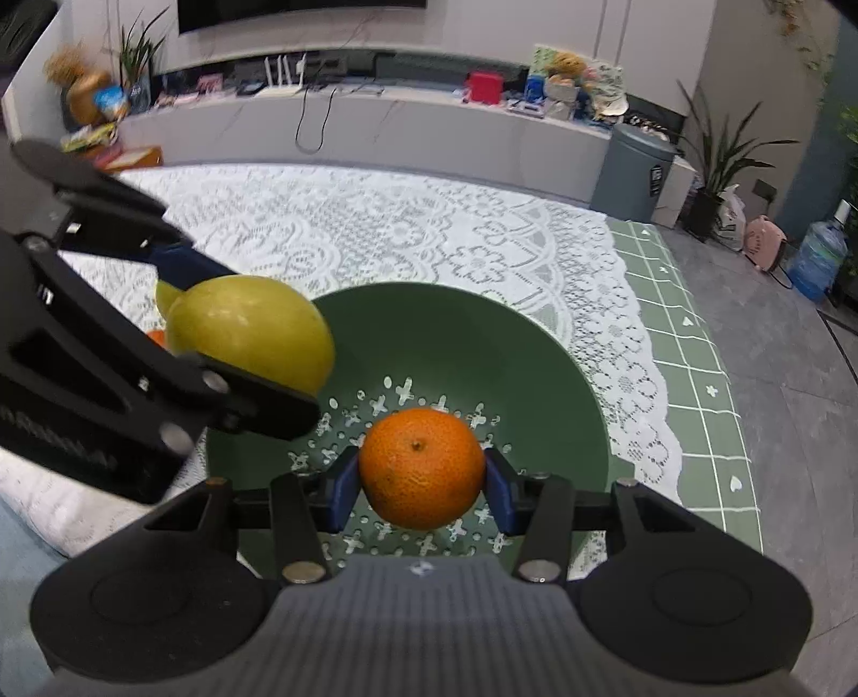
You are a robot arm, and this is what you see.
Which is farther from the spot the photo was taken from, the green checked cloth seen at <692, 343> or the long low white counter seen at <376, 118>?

The long low white counter, it's more distant.

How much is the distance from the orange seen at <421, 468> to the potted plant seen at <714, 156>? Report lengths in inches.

Roughly 76.9 inches in a straight line.

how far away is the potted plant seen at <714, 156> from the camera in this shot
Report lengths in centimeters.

I'd say 124.9 centimeters.

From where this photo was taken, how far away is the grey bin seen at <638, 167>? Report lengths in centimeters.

That's 110.7 centimeters.

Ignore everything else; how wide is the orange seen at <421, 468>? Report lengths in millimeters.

Probably around 40 millimeters.

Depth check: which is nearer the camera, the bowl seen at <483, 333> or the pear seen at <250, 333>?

The pear is closest.

